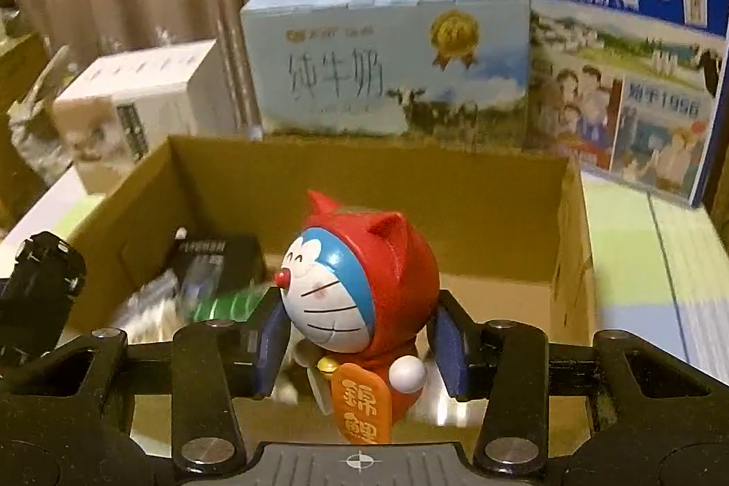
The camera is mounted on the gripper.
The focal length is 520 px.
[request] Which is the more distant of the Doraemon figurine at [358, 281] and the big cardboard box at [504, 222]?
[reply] Probably the big cardboard box.
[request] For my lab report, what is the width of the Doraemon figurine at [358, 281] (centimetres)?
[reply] I'd put it at 3.3 cm.
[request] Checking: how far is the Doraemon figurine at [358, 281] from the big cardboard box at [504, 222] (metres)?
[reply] approx 0.289 m
